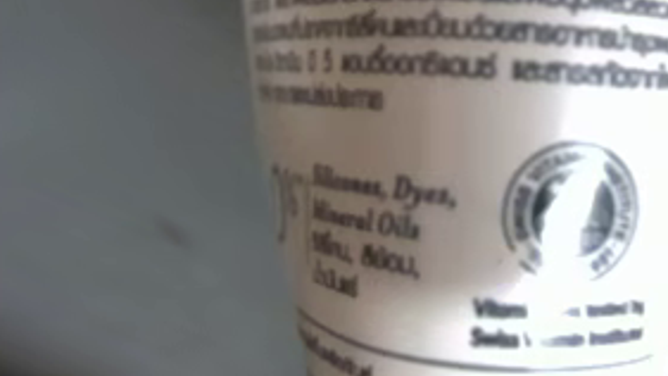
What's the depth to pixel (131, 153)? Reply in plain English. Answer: Pixel (131, 153) appears at a camera distance of 17.9 cm.
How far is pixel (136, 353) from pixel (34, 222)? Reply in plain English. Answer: Straight-line distance, pixel (136, 353) to pixel (34, 222): 3.7 cm.
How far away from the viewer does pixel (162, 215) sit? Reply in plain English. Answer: In this image, the depth of pixel (162, 215) is roughly 18.1 cm.
